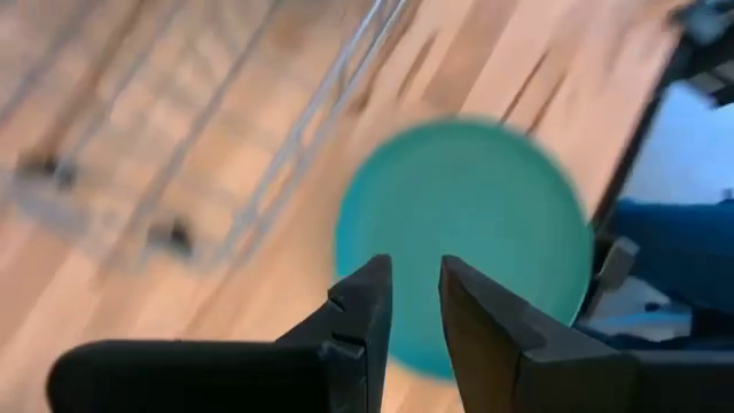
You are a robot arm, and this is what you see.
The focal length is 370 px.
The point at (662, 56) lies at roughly 439 mm from the camera.
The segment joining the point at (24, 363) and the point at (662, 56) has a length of 745 mm.
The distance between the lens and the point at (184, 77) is 377 mm.
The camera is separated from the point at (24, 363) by 335 mm.
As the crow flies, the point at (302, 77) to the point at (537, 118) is 262 mm.
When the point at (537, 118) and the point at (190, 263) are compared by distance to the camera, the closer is the point at (190, 263).
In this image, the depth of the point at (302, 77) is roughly 390 mm.
